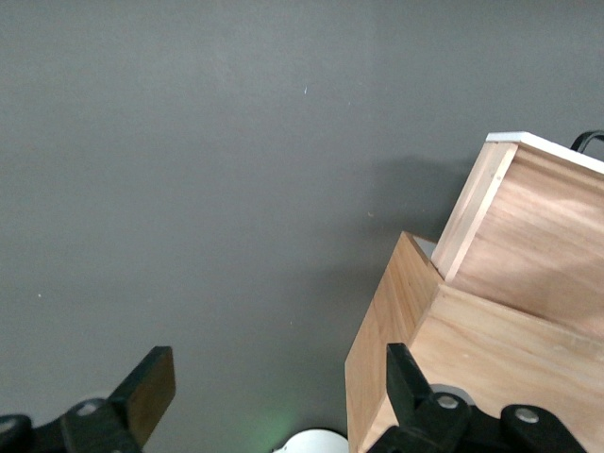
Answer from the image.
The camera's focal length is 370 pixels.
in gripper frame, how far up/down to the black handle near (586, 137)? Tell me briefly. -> Shift 14.1cm up.
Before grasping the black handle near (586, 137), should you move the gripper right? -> Yes.
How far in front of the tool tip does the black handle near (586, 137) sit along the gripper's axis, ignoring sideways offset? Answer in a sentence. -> For the fingertips to be even with the black handle near (586, 137), the arm must advance 23.5cm.
